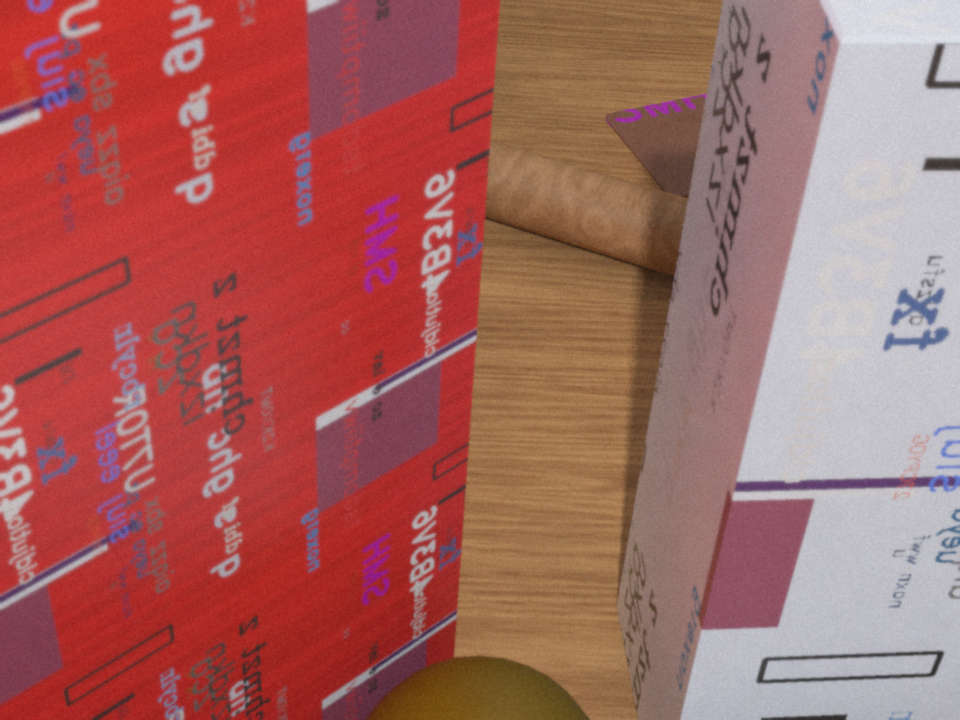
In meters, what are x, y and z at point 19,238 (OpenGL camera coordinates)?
(-0.061, 0.016, -0.211)

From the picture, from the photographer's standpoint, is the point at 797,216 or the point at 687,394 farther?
the point at 687,394

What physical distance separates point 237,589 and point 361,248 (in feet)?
0.232

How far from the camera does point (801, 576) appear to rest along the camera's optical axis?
0.316 m

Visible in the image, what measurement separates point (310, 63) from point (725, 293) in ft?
0.341

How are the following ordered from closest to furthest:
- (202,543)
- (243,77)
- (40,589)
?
(243,77) < (40,589) < (202,543)

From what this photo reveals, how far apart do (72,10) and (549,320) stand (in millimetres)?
315

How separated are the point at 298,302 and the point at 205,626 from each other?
0.069 m

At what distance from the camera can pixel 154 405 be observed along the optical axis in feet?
0.812

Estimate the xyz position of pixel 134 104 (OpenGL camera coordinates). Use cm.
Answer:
(-4.6, 3.4, -21.2)

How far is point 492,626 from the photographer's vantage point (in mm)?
412

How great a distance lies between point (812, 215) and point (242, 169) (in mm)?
90

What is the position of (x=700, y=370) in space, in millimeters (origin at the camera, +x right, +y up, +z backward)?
(44, -2, -322)

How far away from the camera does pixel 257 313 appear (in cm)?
25.3

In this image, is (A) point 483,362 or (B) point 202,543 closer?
(B) point 202,543

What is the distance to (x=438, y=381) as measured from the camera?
0.300m

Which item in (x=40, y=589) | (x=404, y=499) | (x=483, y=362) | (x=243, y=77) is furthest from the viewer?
(x=483, y=362)

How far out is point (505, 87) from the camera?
1.966ft

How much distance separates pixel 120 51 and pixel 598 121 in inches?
15.49

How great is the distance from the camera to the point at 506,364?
486 millimetres

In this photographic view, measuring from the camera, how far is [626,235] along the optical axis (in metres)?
0.509

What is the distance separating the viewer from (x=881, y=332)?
0.273 metres

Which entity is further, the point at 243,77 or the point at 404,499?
the point at 404,499
